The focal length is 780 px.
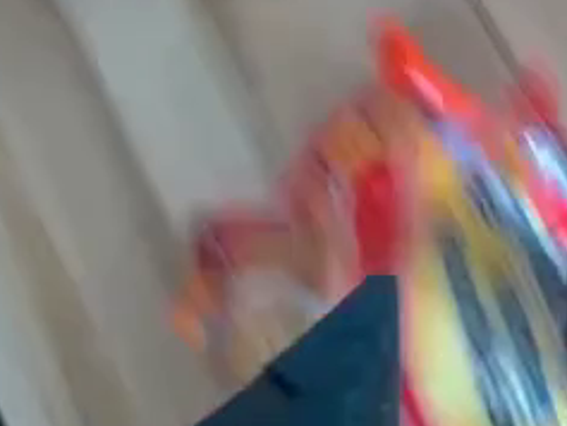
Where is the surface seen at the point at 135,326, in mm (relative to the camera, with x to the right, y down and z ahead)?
(-50, 39, 285)

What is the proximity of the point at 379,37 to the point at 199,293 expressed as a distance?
10.6cm

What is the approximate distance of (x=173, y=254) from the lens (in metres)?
0.278

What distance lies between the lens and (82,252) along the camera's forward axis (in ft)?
0.948

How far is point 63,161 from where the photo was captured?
289 millimetres

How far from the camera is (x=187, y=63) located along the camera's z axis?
0.271 m

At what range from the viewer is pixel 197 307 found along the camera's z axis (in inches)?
10.88

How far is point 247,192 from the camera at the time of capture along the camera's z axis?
0.877ft

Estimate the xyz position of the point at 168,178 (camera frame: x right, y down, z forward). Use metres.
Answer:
(-0.038, -0.012, 0.276)

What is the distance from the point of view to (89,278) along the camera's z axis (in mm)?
289

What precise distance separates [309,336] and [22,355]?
0.779ft

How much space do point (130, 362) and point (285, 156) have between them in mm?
92

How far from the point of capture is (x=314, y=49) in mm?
256

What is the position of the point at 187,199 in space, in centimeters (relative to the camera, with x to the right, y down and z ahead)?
(-3.1, -0.5, 27.4)

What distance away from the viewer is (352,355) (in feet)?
0.256
